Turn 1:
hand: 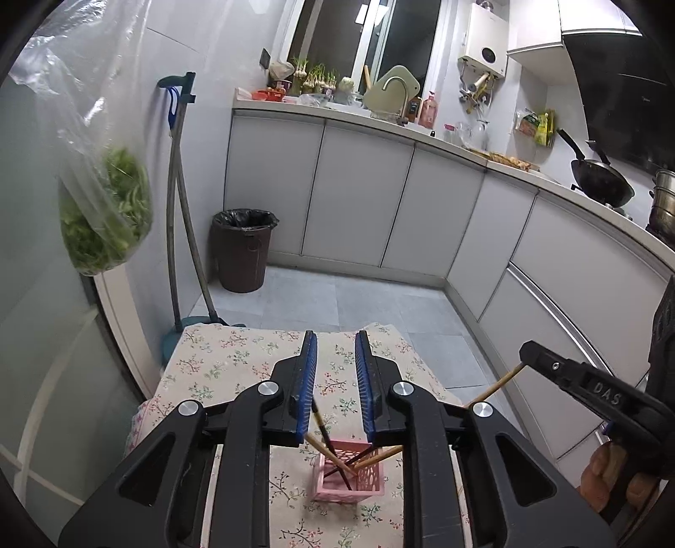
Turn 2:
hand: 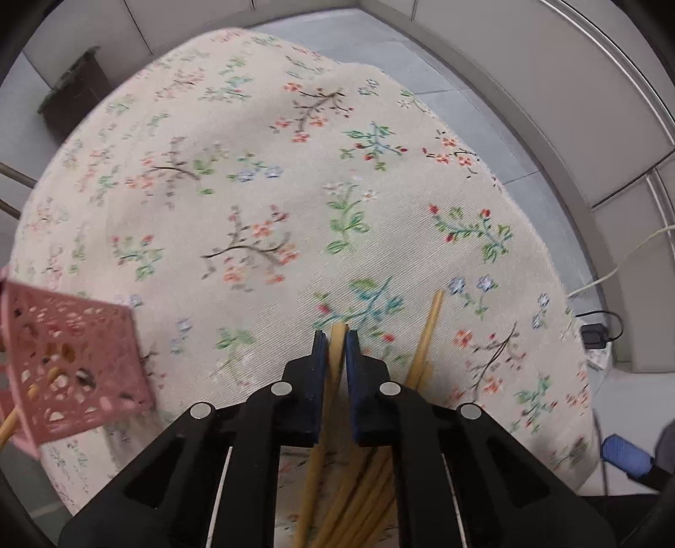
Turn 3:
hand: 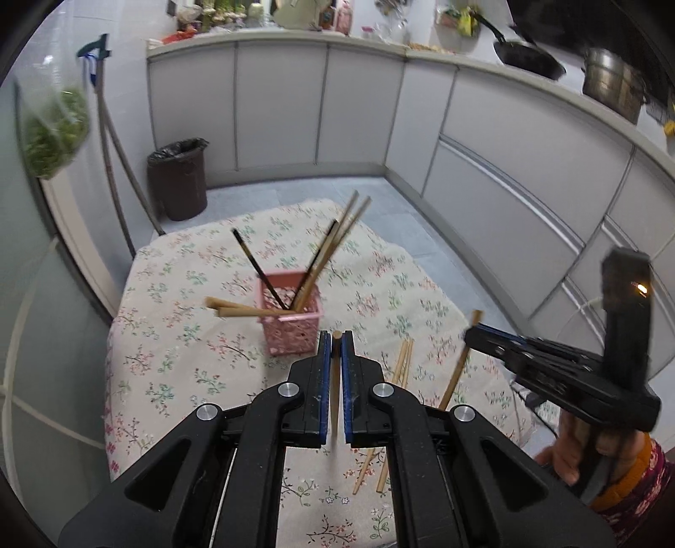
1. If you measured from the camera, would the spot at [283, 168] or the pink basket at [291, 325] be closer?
the pink basket at [291, 325]
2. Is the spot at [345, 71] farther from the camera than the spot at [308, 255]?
yes
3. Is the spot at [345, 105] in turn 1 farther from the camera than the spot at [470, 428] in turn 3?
yes
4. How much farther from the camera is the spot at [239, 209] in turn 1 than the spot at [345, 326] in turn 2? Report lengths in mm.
961 mm
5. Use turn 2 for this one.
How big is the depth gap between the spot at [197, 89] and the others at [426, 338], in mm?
33 mm
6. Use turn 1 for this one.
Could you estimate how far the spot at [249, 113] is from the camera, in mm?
902 mm
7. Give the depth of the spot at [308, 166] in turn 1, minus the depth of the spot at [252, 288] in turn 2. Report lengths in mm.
913 mm
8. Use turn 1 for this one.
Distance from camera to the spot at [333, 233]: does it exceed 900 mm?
yes
